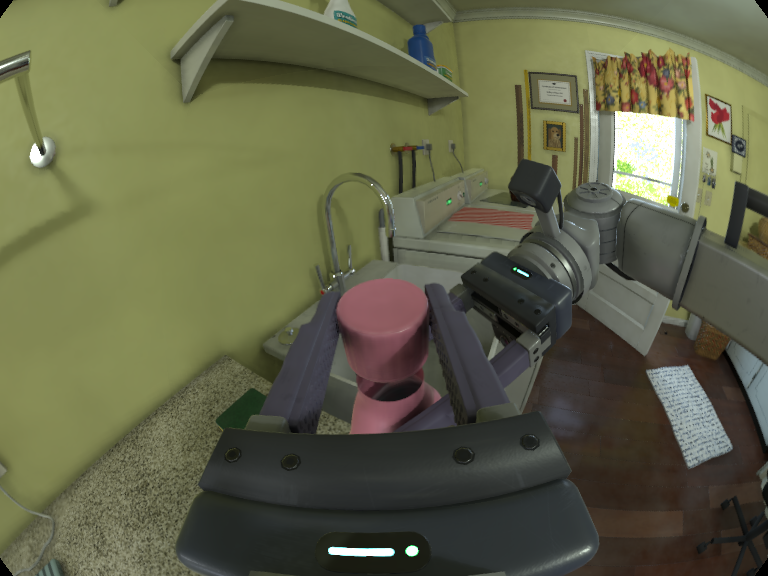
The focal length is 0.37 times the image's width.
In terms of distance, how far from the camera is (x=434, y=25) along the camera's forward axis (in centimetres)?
96.2

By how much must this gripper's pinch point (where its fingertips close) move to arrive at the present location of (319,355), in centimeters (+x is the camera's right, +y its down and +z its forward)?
(-2.5, 1.9, -6.0)

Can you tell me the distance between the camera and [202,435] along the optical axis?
37.0 centimetres

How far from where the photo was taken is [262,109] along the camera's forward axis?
525 millimetres

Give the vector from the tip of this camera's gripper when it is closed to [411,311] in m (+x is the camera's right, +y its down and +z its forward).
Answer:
(0.014, 0.004, -0.029)

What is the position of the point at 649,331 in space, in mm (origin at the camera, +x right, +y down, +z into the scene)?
(1860, 305, 1346)

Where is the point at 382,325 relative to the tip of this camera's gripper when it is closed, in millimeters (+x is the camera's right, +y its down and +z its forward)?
(0, 10, -36)

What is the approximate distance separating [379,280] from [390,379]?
0.185 feet

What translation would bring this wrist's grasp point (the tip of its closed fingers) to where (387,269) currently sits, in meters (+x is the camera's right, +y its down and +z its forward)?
(0.013, -0.072, 0.816)

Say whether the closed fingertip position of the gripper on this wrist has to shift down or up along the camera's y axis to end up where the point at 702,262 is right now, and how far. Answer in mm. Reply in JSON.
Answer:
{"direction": "up", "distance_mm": 24}

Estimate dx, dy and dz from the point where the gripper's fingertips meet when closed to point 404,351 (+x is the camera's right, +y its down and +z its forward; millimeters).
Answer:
(10, 24, -32)

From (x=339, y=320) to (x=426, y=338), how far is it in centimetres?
4.6

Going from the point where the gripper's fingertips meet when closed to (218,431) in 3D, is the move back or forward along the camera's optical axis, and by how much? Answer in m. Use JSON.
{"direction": "forward", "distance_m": 0.214}

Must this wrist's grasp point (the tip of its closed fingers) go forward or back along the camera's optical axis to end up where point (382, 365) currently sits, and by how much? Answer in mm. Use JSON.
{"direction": "back", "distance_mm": 29}

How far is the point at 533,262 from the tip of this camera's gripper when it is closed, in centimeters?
10.7

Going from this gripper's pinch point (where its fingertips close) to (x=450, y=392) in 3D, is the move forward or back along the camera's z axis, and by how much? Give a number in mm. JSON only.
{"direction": "back", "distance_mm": 73}

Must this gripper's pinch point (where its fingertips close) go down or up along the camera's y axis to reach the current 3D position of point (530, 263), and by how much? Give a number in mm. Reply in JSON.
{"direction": "up", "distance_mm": 25}

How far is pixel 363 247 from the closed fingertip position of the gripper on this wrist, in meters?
0.862

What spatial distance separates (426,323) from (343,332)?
42 mm

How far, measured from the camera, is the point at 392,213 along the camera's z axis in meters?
0.629
